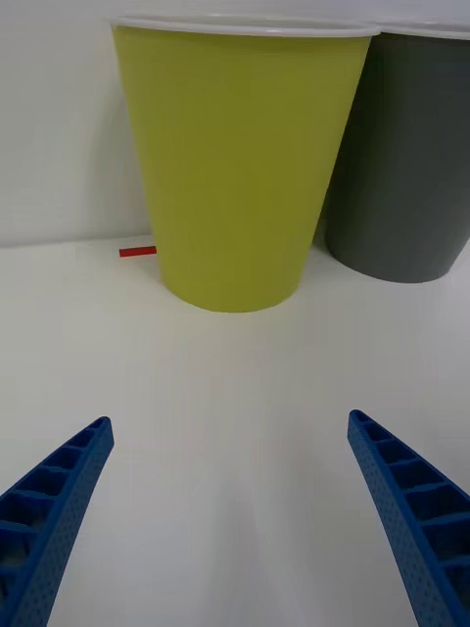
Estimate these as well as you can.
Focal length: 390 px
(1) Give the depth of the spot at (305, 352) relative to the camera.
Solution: 34 centimetres.
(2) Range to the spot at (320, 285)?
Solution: 43 centimetres.
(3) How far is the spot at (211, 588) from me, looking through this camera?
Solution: 20 centimetres.
